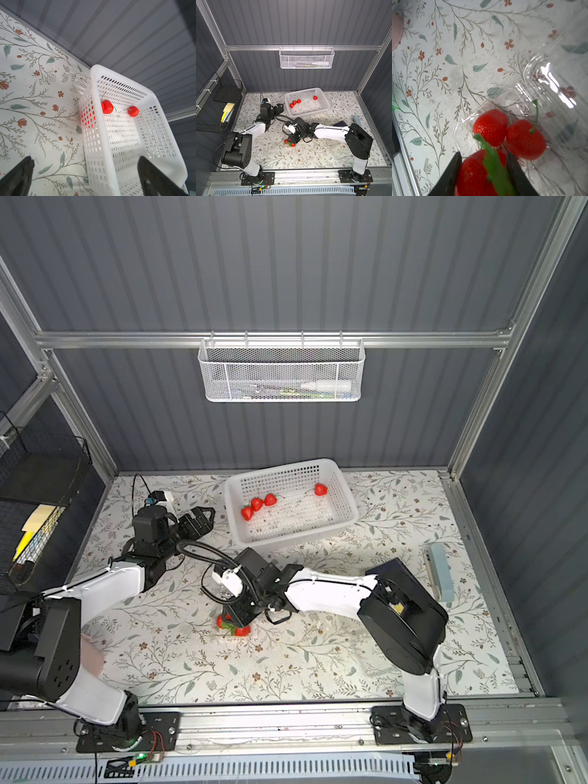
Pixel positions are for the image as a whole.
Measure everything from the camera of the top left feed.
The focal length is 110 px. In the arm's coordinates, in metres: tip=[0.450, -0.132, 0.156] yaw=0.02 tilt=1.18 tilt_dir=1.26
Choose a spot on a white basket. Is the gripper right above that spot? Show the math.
White basket: at (100, 137)
Where the gripper would land: (34, 170)
Error right in the image ≈ 0.060 m
Error up in the image ≈ 0.038 m
Image right, in the arm's axes = (cos(yaw), sin(yaw)) = (cos(0.02), sin(0.02)) = (1.000, 0.020)
Image up, in the arm's axes = (-sin(yaw), cos(yaw)) = (-0.020, 1.000)
Move = error right × image right + error up × image up = 0.060 × (1.000, 0.020) + 0.038 × (-0.020, 1.000) = (0.059, 0.039) m
Target = tip + move = (0.450, -0.132) + (0.059, 0.039) = (0.509, -0.093) m
Distance to move = √(0.059² + 0.039²) = 0.071 m
Lined up (within 0.02 m)? 0.071 ≥ 0.02, so no
